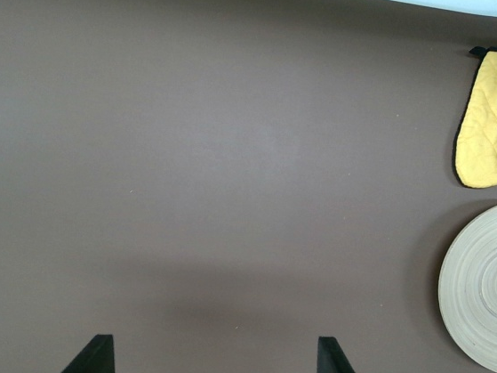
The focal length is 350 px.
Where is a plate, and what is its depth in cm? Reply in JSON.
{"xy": [480, 273], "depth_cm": 57.6}
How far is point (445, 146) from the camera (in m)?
0.584
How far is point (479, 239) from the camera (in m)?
0.572
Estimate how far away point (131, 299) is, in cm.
59.6
